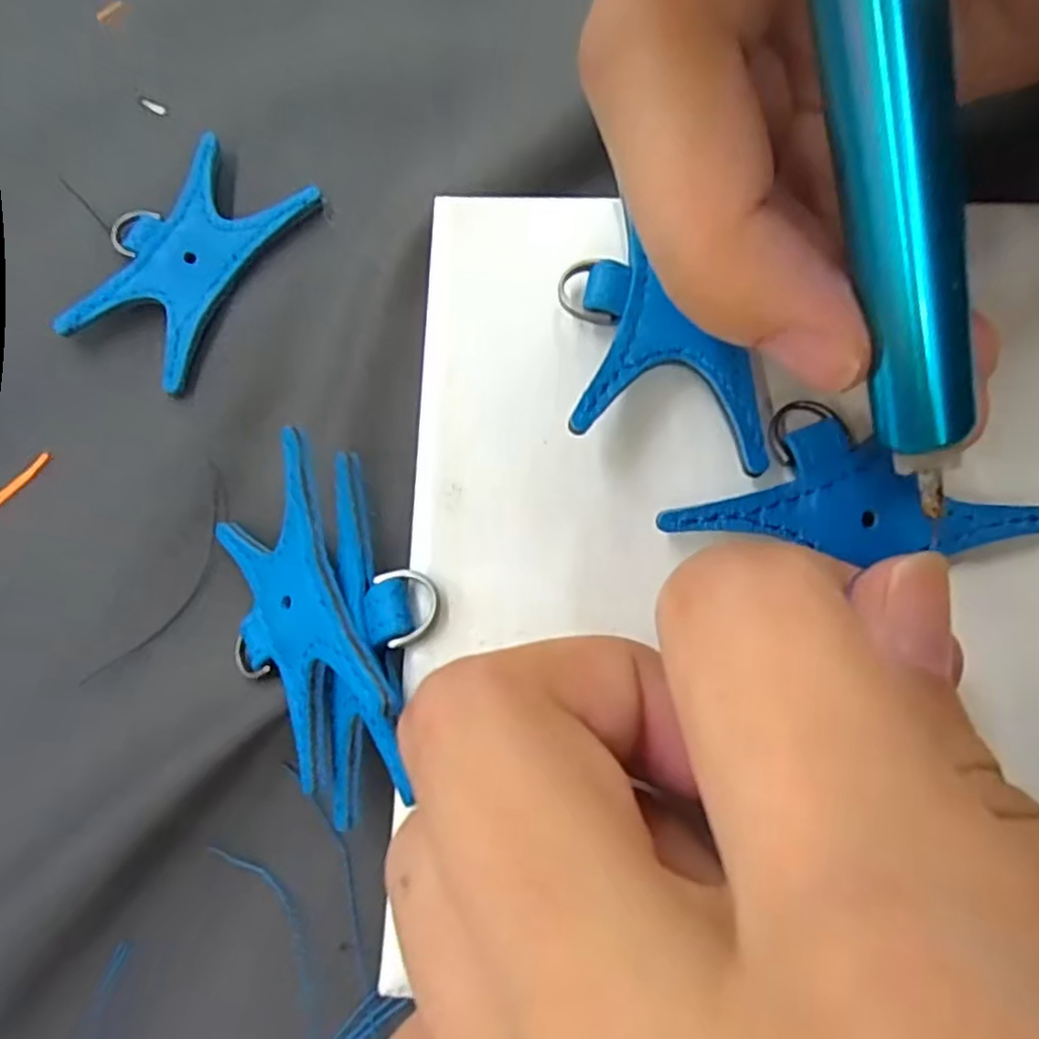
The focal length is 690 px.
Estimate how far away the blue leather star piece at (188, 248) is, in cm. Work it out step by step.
Edge pixels: (210, 132), (57, 335)
Physical size ≈ 5.1 cm
Size in the image = √((210 - 57)² + (335 - 132)²) = 254 px
Depth = focal length × physical size / size in the image = 690 × 5.1 / 254 = 13.9 cm
